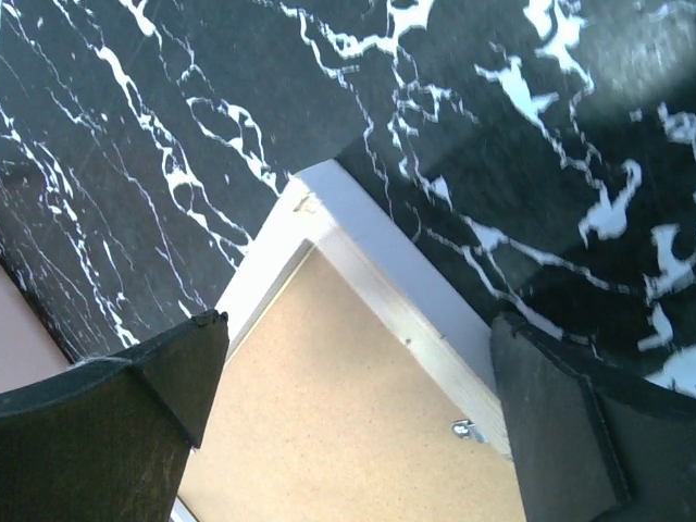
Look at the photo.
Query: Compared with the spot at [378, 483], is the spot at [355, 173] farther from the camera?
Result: No.
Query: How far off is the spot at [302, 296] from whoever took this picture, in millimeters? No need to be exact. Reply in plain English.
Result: That's 190 millimetres.
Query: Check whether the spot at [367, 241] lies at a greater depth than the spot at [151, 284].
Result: No.
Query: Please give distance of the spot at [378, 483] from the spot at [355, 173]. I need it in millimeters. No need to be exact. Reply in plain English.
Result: Somewhere around 140 millimetres.
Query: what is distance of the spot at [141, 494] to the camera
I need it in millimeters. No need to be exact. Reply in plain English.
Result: That's 98 millimetres.
